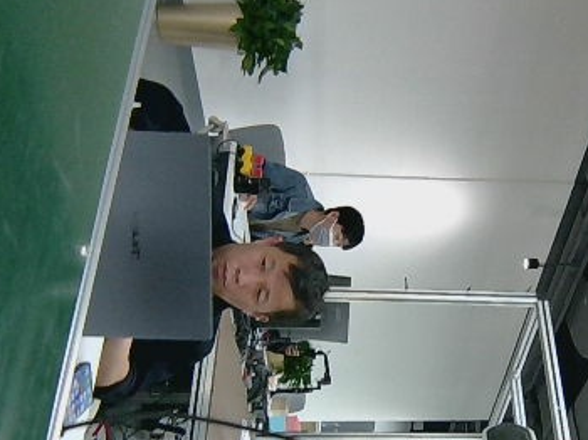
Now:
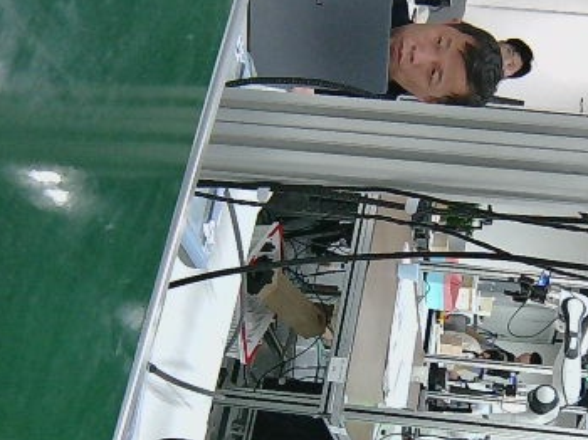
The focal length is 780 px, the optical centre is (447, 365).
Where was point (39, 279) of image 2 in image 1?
out of view
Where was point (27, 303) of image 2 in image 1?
out of view
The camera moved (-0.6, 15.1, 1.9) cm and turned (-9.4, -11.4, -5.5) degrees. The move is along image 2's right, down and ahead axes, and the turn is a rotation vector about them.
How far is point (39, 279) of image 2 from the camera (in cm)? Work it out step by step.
In image 1: out of view, so can't triangulate
Depth by eye ≈ 24.4 cm
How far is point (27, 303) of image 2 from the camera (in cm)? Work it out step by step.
In image 1: out of view, so can't triangulate
Depth by eye ≈ 23.9 cm
